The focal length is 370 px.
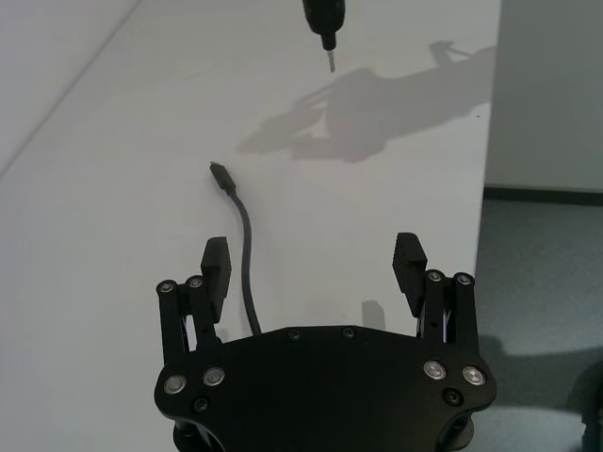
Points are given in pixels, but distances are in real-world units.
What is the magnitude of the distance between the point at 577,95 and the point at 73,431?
36.51 inches

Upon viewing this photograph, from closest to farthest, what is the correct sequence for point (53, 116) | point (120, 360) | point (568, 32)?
point (120, 360) < point (53, 116) < point (568, 32)

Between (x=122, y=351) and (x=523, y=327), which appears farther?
(x=523, y=327)

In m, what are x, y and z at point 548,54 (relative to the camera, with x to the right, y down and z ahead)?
(0.458, -0.320, 0.676)

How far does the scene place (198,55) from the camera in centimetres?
43.8

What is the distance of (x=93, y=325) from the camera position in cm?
25.8

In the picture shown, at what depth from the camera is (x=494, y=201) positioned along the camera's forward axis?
40.77 inches

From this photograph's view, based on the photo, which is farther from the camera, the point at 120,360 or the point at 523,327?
the point at 523,327

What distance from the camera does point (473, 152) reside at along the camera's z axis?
25.0 centimetres

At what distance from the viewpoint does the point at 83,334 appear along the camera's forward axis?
0.26 metres

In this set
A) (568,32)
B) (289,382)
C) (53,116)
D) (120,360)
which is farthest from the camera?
(568,32)

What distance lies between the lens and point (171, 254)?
0.28 metres

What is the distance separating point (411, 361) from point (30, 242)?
356 mm

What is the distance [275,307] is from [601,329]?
896mm

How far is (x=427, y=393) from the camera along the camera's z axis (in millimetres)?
94

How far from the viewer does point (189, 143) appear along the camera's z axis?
0.34 meters

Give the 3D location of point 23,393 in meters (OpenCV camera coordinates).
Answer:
(-0.183, 0.109, 0.242)

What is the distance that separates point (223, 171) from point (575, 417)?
853mm

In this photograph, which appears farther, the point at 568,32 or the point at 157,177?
the point at 568,32

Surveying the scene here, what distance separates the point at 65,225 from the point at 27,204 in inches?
2.89

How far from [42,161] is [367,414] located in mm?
447

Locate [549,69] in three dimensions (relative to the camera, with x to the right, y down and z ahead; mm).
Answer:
(473, -301, 696)

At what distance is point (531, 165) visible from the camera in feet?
2.89
